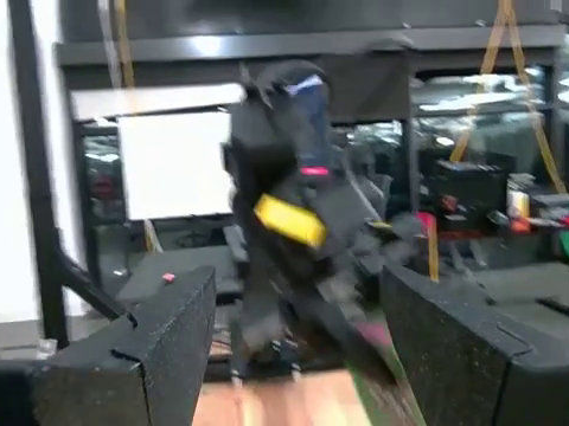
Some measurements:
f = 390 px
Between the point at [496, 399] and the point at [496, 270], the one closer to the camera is the point at [496, 399].
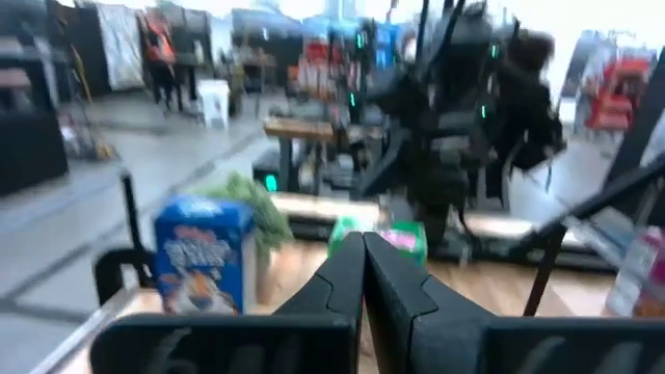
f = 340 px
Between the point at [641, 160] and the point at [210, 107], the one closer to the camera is the point at [641, 160].
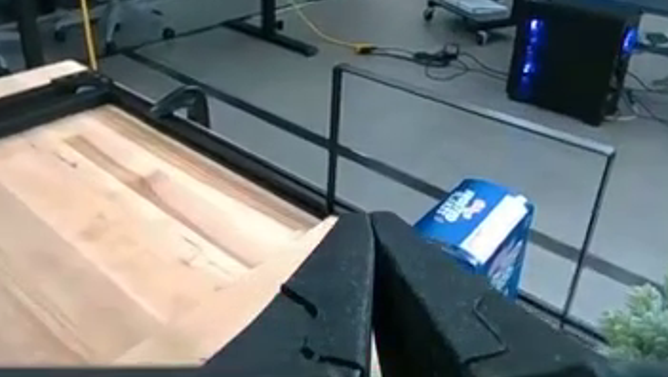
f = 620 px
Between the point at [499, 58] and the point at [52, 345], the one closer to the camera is the point at [52, 345].
